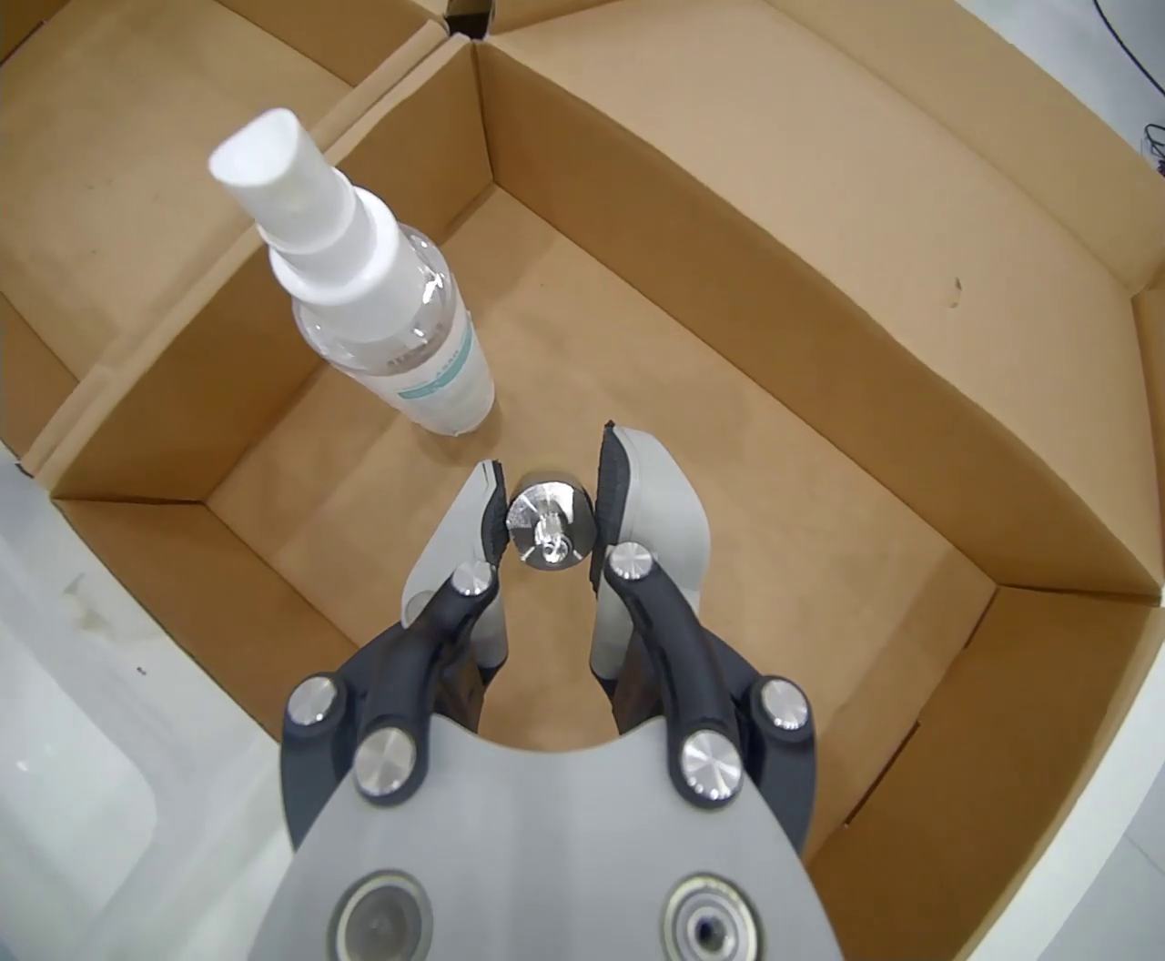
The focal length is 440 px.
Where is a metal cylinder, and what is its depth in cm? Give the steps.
Position in the image: (552, 515)
Edge pixels: (507, 520), (593, 520)
Apparent size = 593 - 507 = 86 px
Physical size: about 2.3 cm
Depth = focal length * physical size / apparent size = 440 * 2.3 / 86 = 11.8 cm
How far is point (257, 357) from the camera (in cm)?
16.5
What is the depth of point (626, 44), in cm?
16.4
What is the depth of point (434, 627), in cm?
7.8
